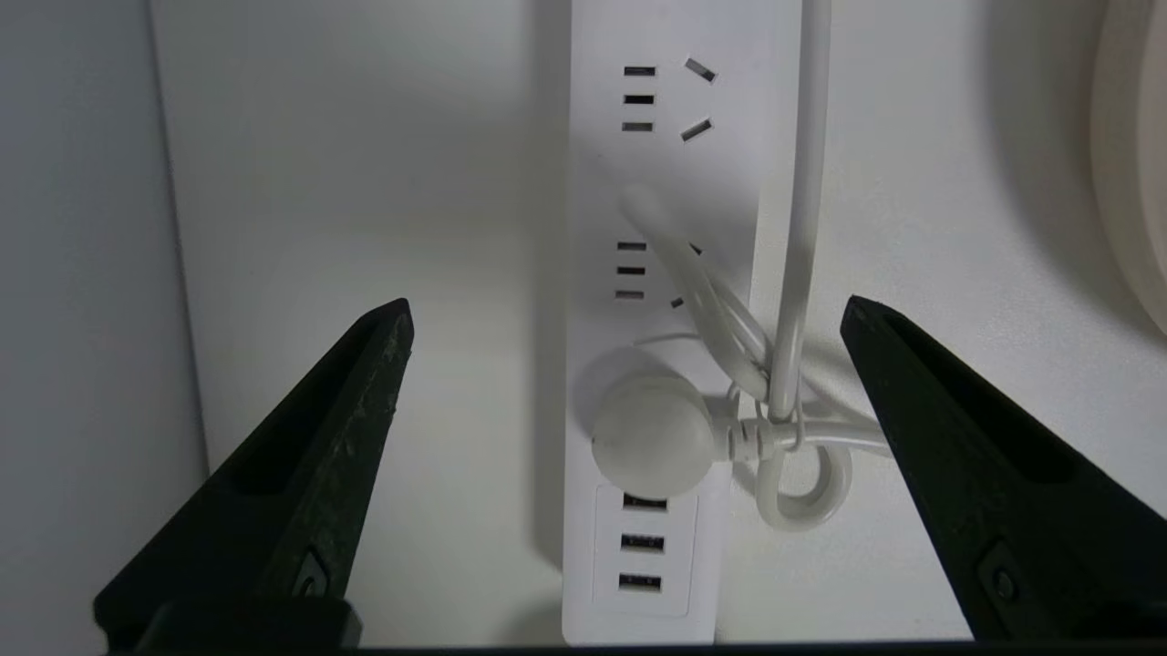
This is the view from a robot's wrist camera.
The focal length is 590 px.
Q: Would the round plug at (650, 436) make it through a 0.55in-wide passage? Reply YES or NO.
A: NO
Q: Quick one: depth of the strip at (661, 210) (inches)?
A: about 5.8in
Q: Find the depth of the round plug at (650, 436). (in inches)
A: about 6.1in
